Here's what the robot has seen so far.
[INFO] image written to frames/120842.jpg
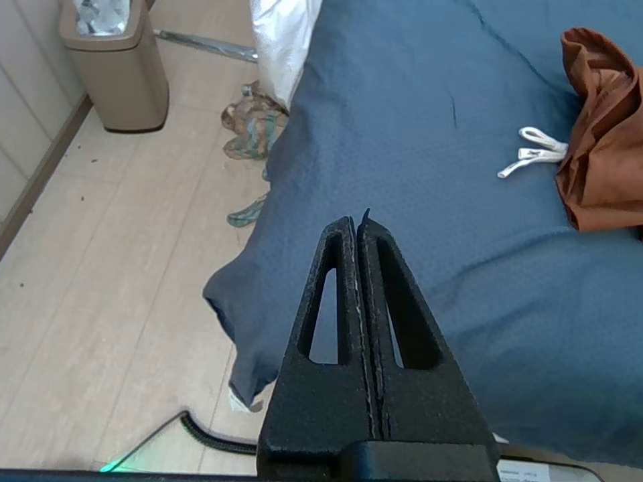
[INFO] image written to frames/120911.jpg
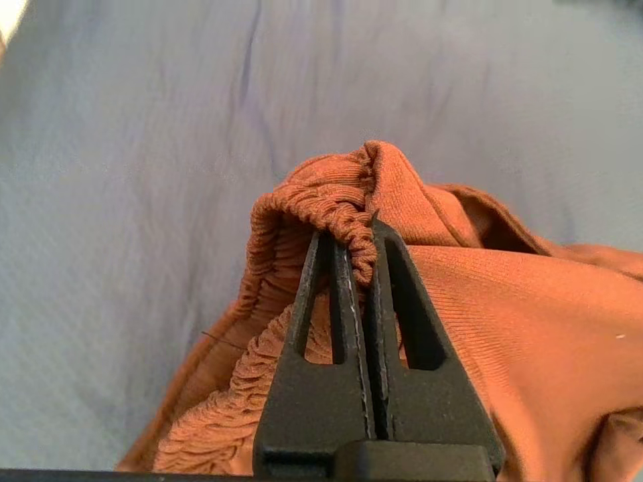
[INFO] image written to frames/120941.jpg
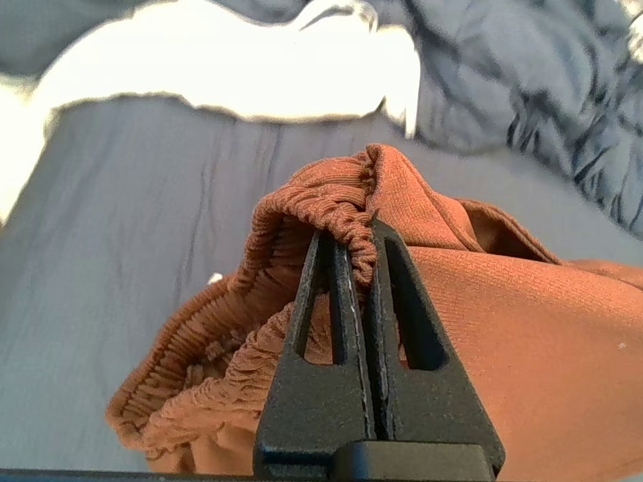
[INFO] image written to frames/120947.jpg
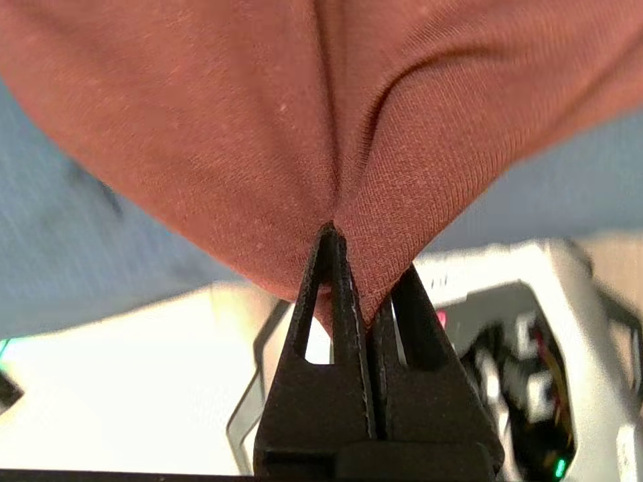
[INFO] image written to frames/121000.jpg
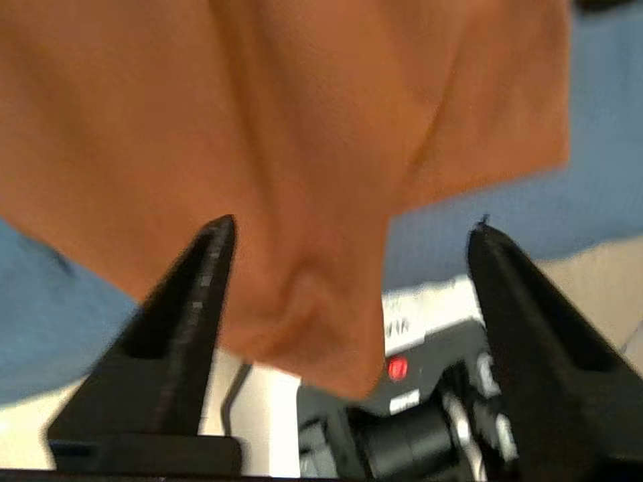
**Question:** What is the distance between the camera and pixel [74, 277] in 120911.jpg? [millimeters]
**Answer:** ~298 millimeters.

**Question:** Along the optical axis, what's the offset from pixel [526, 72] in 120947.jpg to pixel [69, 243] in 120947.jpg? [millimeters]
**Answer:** ~24 millimeters.

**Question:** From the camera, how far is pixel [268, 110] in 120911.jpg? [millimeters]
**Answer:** ~382 millimeters.

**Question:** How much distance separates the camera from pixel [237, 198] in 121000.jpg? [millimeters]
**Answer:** ~189 millimeters.

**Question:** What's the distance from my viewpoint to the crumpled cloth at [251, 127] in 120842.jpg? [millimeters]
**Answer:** ~1186 millimeters.

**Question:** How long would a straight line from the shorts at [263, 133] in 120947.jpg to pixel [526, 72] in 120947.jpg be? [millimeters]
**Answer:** ~90 millimeters.

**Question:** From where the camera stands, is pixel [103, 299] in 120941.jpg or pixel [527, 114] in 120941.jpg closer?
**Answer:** Pixel [103, 299] in 120941.jpg.

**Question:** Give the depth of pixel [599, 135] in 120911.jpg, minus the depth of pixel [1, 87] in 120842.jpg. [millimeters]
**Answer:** -164 millimeters.

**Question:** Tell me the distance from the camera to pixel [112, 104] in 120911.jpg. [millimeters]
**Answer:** ~330 millimeters.

